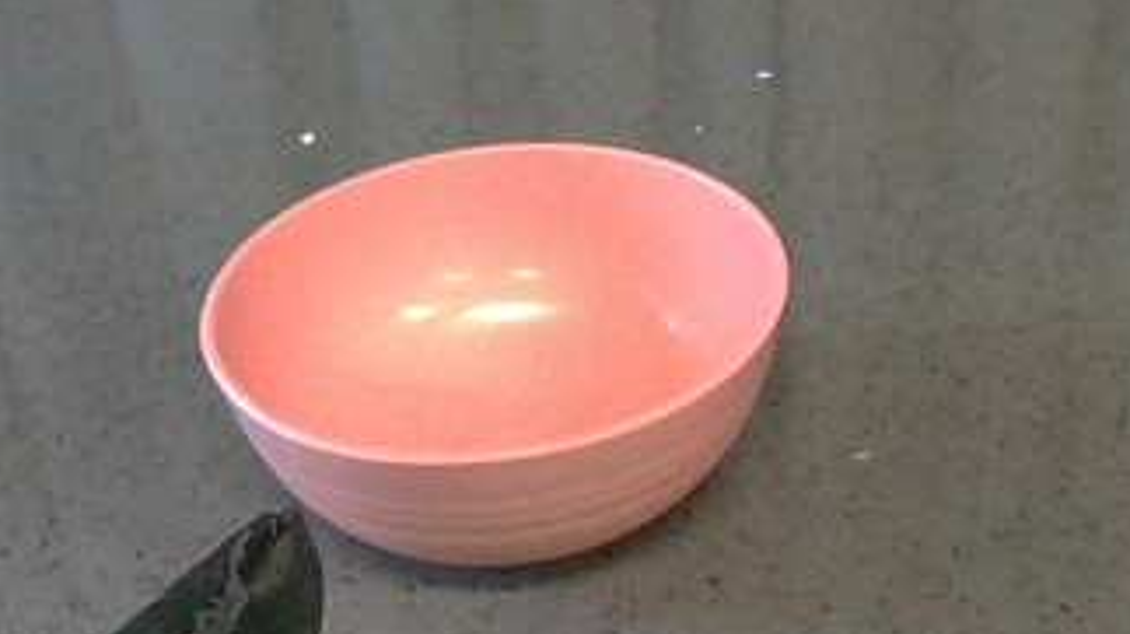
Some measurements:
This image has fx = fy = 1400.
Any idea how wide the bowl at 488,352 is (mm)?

122 mm.

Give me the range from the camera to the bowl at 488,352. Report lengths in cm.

38.6 cm.

